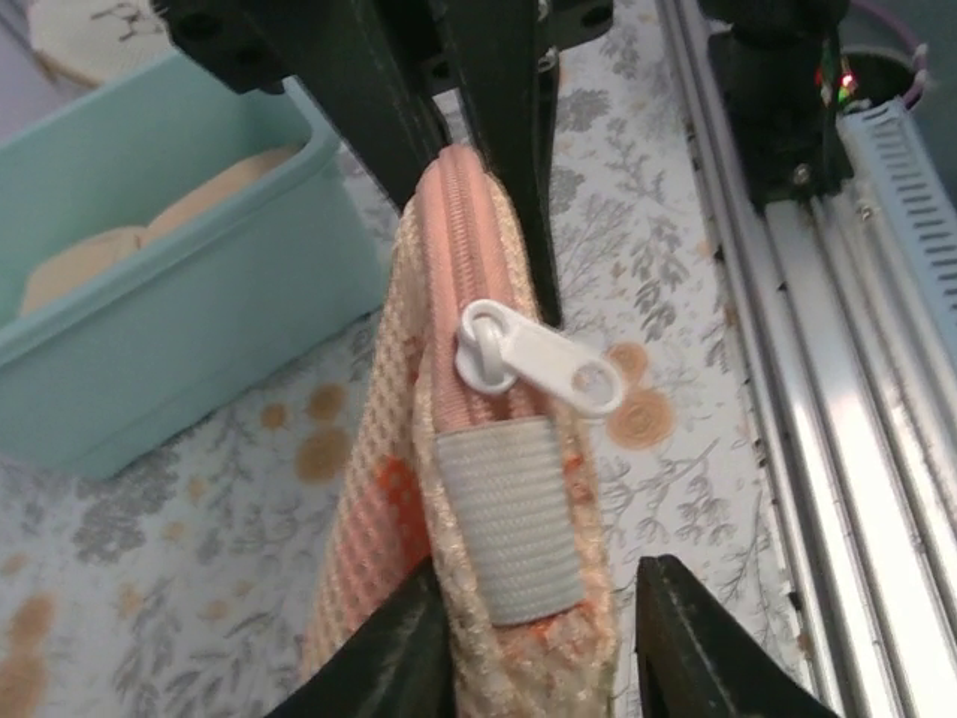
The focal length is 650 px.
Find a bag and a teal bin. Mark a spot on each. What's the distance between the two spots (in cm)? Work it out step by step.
Bag: pixel (470, 471), depth ≈ 7.5 cm
Teal bin: pixel (69, 385), depth ≈ 36.3 cm
Offset in the image plane ≈ 25.9 cm
Depth offset = 36.3 - 7.5 = 28.8 cm
Distance = √(offset in the image plane² + depth offset²) = √(25.9² + 28.8²) = 38.7 cm
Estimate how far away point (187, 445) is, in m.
0.447
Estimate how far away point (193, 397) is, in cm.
42.8
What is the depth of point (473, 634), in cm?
7.2
